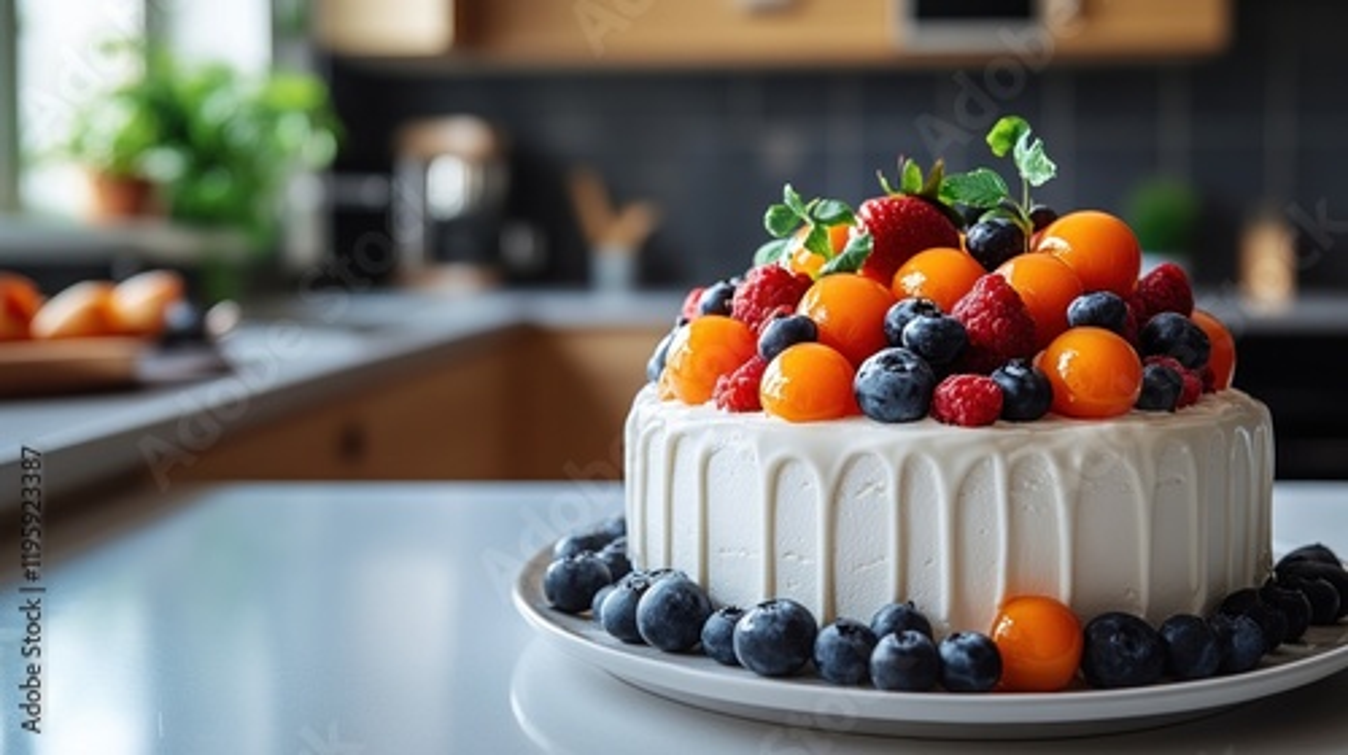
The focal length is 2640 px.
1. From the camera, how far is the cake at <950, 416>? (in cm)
64.9 cm
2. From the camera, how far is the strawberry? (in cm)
69.6 cm
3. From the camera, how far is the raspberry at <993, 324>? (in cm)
65.2 cm
